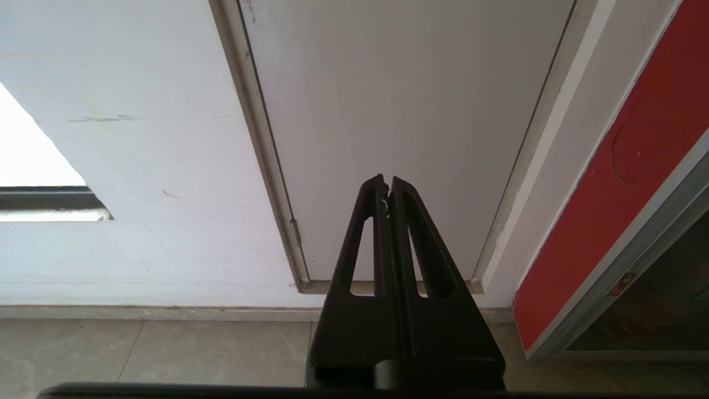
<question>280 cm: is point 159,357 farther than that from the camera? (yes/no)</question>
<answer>no</answer>
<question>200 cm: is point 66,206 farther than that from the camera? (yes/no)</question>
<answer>no</answer>
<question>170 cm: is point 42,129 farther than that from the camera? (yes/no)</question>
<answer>no</answer>
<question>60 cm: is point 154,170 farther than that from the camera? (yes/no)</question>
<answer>yes</answer>
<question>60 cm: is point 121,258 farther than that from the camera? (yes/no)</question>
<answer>yes</answer>
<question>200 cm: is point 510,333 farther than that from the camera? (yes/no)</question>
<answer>no</answer>
